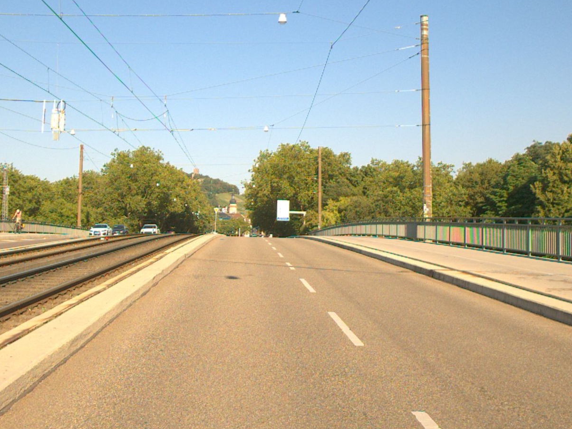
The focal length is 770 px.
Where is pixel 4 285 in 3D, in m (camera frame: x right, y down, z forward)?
(-5.52, 1.32, 14.87)

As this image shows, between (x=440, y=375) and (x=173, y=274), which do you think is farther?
(x=173, y=274)

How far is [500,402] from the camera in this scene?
20.7 ft

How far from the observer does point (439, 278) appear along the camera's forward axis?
59.8ft

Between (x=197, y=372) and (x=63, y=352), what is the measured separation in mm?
1462

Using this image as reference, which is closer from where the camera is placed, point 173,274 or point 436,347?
point 436,347

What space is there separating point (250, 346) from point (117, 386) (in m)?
2.24

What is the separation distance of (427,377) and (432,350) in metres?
1.40

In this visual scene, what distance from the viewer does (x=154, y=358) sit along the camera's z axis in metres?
7.95

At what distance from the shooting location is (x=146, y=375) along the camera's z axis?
7.09 meters

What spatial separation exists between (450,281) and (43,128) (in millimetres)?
28715

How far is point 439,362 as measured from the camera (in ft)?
26.1

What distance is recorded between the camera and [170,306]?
478 inches

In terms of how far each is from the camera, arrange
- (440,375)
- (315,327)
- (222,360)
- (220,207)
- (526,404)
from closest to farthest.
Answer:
(526,404) < (440,375) < (222,360) < (315,327) < (220,207)

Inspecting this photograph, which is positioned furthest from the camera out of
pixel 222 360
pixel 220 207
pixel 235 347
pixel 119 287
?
pixel 220 207

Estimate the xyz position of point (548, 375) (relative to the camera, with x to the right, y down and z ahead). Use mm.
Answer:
(2472, 1453, 7352)

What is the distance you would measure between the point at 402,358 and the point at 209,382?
86.4 inches

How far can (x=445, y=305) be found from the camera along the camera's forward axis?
1291 cm

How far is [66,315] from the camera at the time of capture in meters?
9.80

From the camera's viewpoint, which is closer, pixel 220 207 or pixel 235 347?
pixel 235 347

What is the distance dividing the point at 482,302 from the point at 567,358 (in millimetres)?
5111

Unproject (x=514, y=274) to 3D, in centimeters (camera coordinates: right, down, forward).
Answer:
(494, 123, 1682)

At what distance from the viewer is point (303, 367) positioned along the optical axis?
24.7 ft
